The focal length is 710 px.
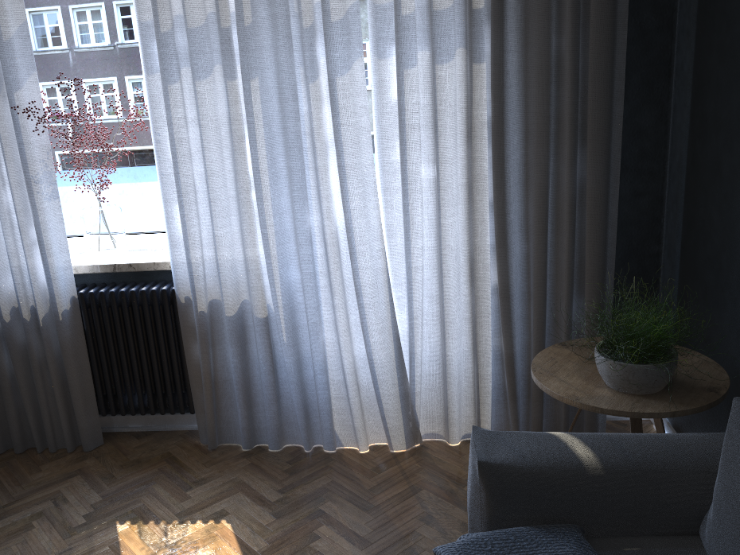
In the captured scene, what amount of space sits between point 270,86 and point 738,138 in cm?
165

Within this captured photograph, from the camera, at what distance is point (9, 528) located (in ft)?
8.71

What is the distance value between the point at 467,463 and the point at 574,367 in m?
0.81

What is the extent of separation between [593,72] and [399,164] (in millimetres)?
787

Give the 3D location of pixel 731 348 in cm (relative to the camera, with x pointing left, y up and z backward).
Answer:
(-120, -24, -236)

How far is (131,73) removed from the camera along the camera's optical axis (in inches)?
123

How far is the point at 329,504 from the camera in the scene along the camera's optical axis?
2688 millimetres

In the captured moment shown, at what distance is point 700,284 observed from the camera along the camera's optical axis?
260cm

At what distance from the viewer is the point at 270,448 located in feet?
10.2

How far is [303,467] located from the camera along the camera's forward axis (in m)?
2.95

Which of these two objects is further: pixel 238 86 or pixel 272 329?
pixel 272 329

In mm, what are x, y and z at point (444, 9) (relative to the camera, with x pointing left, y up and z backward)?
(-269, 973, -2573)

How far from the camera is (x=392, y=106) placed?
8.89 feet

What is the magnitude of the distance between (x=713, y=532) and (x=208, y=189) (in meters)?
2.09

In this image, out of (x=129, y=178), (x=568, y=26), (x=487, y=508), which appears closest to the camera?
(x=487, y=508)

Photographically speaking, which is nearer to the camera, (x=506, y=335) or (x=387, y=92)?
(x=387, y=92)

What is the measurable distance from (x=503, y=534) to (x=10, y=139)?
2.37 metres

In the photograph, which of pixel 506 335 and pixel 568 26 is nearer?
pixel 568 26

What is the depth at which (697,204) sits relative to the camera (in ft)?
8.55

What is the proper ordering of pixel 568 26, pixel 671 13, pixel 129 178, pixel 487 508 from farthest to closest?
pixel 129 178 > pixel 671 13 > pixel 568 26 > pixel 487 508

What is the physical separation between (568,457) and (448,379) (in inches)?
45.6

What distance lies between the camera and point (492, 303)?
2.92 meters

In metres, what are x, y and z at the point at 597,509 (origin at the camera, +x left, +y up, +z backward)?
(-0.58, -0.59, -1.79)
